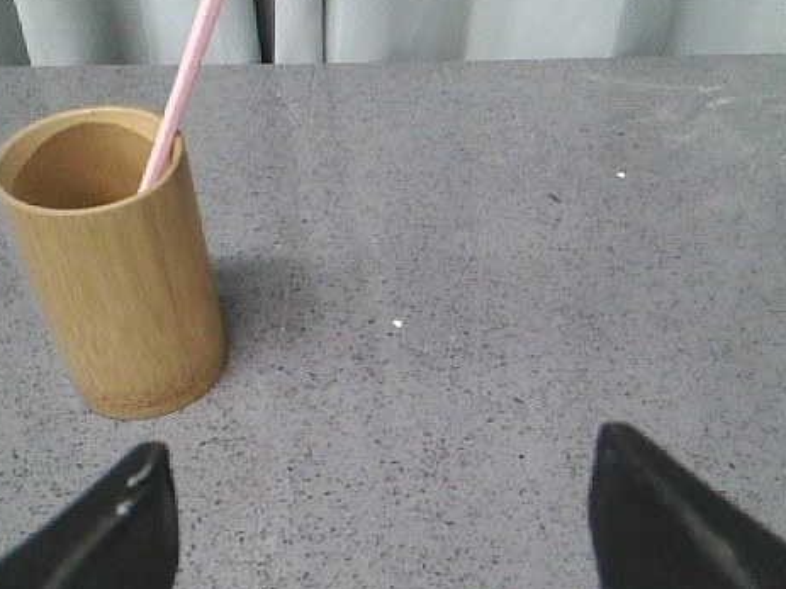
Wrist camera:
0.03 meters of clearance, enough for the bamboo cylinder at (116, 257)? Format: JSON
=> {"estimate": false}
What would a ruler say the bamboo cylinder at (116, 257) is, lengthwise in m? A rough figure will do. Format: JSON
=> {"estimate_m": 0.15}
